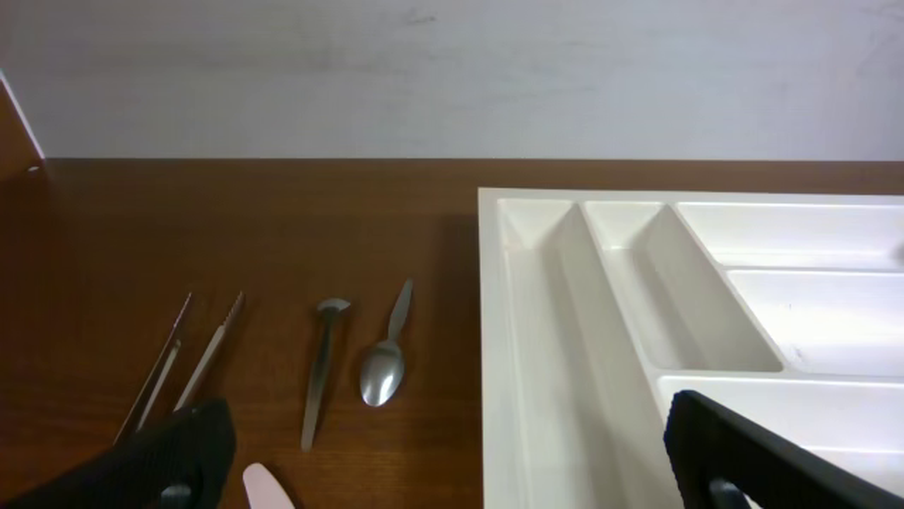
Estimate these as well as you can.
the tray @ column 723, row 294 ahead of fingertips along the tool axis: 206 mm
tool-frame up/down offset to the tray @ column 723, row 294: down: 94 mm
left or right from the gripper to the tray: right
